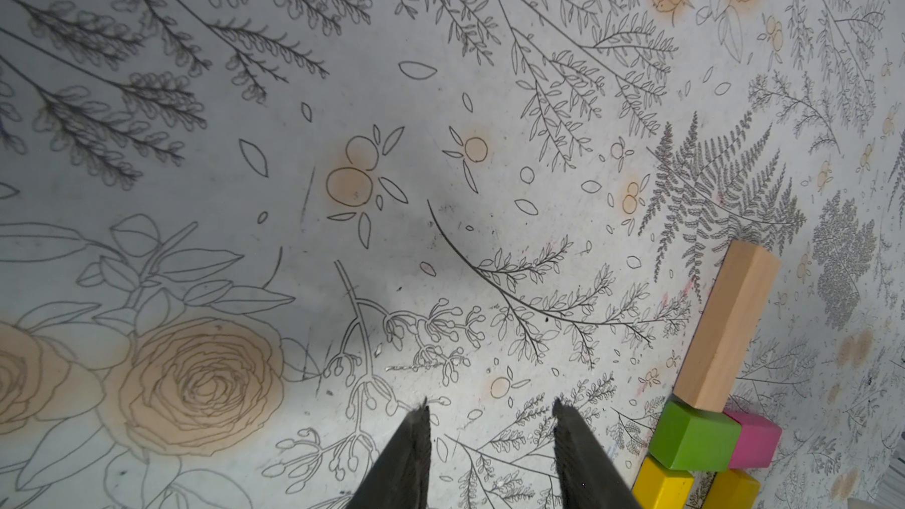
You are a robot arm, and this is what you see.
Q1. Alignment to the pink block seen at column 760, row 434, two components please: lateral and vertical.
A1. 0.180 m to the right and 0.125 m down.

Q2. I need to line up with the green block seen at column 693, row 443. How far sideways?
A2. 0.113 m to the right.

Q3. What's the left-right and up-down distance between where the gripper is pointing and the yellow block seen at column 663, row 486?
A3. 0.096 m to the right and 0.111 m down.

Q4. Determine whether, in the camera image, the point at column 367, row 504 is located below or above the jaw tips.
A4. Below.

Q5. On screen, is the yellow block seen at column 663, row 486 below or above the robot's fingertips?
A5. Below.

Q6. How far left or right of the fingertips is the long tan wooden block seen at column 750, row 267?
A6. 0.139 m to the right.

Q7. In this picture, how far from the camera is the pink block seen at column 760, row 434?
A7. 0.222 m.

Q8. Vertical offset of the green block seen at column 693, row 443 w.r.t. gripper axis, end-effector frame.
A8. 0.092 m down.

